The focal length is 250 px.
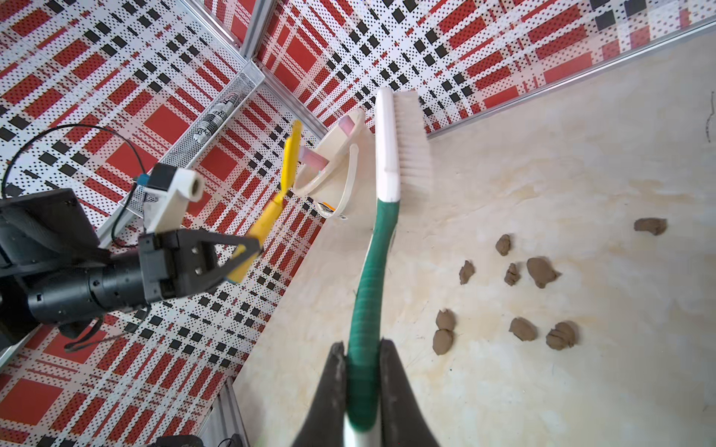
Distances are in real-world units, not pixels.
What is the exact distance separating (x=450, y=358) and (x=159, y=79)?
83.8 cm

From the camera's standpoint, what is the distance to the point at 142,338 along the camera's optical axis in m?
0.590

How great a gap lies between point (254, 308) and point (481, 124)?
0.736m

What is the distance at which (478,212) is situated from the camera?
1.268 ft

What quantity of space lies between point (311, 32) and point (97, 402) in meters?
0.911

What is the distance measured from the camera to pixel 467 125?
0.540 metres

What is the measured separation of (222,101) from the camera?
632 millimetres

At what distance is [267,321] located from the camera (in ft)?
2.480

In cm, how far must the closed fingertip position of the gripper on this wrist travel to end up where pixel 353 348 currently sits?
1.7

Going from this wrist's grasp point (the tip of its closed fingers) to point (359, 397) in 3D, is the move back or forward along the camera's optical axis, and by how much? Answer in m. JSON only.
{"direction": "back", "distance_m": 0.020}

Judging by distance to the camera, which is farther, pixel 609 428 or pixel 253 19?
pixel 253 19

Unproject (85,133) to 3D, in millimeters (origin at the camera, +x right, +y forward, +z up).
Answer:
(-599, 543, 176)

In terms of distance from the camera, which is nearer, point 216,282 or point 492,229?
point 216,282

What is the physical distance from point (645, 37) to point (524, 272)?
1.264 ft

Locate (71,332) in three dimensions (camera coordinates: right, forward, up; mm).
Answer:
(-304, 263, -111)

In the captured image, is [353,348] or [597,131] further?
[597,131]

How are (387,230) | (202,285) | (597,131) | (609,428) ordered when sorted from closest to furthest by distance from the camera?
(387,230) → (609,428) → (202,285) → (597,131)

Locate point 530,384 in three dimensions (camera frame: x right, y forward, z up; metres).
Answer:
(0.157, 0.231, -0.143)

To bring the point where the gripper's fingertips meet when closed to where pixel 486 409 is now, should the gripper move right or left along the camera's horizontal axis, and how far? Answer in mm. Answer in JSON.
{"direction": "right", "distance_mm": 122}

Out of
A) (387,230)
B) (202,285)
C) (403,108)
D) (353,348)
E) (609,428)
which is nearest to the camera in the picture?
(353,348)

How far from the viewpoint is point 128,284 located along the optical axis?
25.8 cm

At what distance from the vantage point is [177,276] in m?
0.261

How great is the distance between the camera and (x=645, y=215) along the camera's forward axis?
0.782ft

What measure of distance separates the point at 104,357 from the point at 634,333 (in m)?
0.886

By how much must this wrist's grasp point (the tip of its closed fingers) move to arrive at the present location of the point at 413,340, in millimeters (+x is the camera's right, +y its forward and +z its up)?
(73, 248, -104)

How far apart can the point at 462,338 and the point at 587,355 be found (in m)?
0.113

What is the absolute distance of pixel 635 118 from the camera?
0.295m
